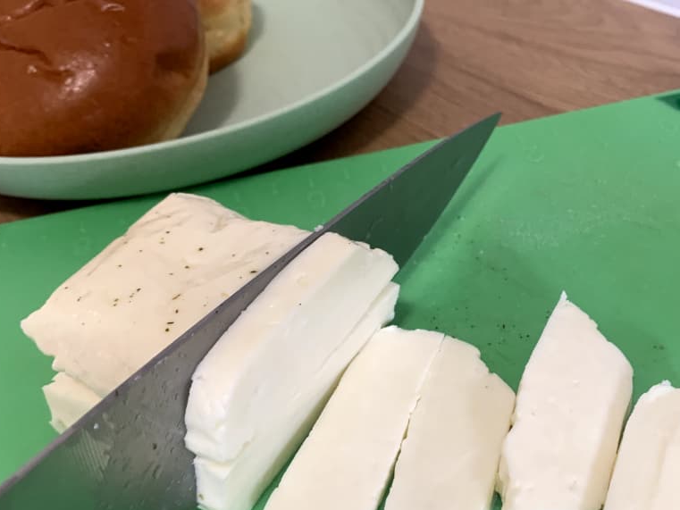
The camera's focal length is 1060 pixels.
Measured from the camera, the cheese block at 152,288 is thirty-one centimetres away.
